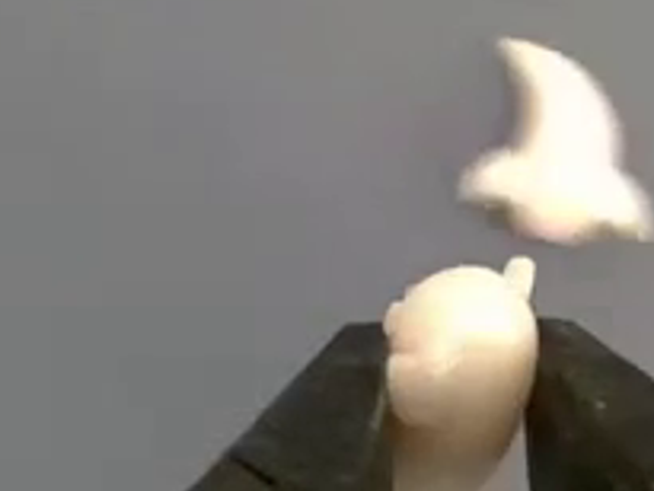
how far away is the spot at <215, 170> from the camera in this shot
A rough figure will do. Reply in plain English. Relative to the camera, the spot at <215, 170> sits at a depth of 16 cm.
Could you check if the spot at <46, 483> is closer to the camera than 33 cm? yep
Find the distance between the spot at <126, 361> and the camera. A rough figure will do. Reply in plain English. Seen from the camera, the spot at <126, 361> lies at a depth of 16 cm.
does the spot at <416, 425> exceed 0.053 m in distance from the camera yep
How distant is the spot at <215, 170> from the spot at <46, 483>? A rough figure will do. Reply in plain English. Measured in 3D, the distance from the spot at <46, 483> to the spot at <215, 170> is 5 cm.
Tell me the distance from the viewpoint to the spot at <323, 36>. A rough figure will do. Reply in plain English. The range from the camera to the spot at <323, 36> is 16 cm.
